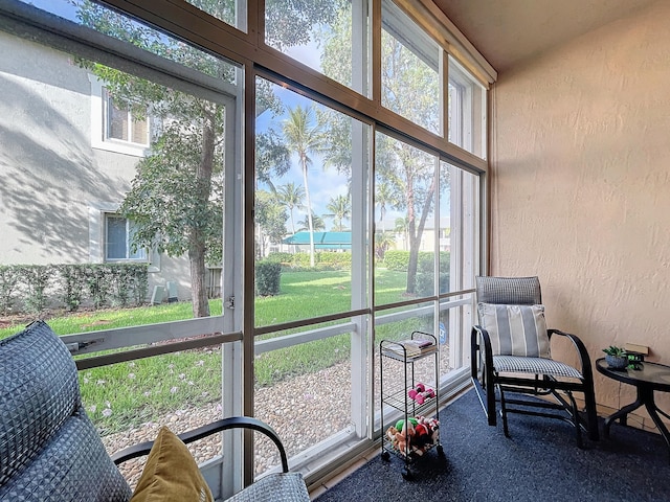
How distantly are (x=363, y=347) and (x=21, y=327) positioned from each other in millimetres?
1683

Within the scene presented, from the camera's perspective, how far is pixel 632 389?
254cm

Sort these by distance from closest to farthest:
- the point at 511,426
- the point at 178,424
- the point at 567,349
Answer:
1. the point at 178,424
2. the point at 511,426
3. the point at 567,349

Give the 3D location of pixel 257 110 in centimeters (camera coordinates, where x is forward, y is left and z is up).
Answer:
(160, 39, 70)

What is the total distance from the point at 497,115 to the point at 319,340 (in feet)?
9.65

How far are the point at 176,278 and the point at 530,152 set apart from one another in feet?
10.7

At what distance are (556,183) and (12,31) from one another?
3601mm

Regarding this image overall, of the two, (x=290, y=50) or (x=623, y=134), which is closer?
(x=290, y=50)

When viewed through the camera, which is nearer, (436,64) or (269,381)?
(269,381)

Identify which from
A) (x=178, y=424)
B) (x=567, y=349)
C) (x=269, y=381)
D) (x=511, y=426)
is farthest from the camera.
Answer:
(x=567, y=349)

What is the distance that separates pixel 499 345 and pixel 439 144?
1.74 m

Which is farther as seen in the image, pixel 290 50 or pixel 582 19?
pixel 582 19

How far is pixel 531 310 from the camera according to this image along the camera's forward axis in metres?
2.71

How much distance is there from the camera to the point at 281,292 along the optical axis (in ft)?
5.66

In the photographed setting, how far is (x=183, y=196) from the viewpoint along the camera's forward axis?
55.1 inches

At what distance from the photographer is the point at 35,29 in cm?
105

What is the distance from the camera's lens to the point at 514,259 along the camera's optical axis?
319 cm

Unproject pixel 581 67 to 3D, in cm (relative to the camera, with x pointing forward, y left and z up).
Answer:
(281, -215, 160)

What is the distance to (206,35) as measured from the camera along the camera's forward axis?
136 cm

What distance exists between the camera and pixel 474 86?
3350 mm

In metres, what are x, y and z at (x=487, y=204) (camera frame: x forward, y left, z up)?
(3.33, -1.57, 0.48)

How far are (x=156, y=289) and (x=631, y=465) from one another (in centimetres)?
285

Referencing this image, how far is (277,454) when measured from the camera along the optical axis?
1766mm
